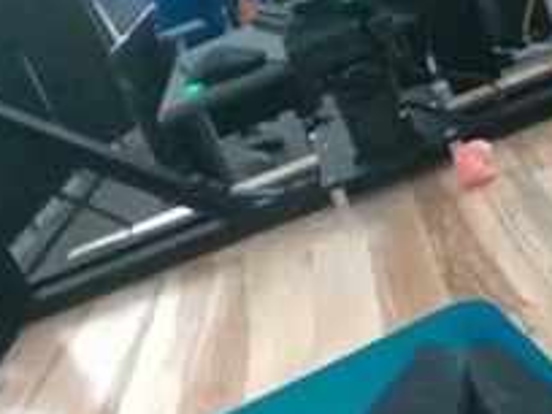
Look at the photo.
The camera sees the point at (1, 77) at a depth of 3.813 metres.
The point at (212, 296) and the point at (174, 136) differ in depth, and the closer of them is the point at (212, 296).
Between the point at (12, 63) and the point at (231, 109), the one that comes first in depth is the point at (231, 109).
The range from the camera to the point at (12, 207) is 0.799 metres.
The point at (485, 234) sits 0.575 metres from the camera.
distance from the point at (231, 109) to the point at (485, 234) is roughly 0.584 metres
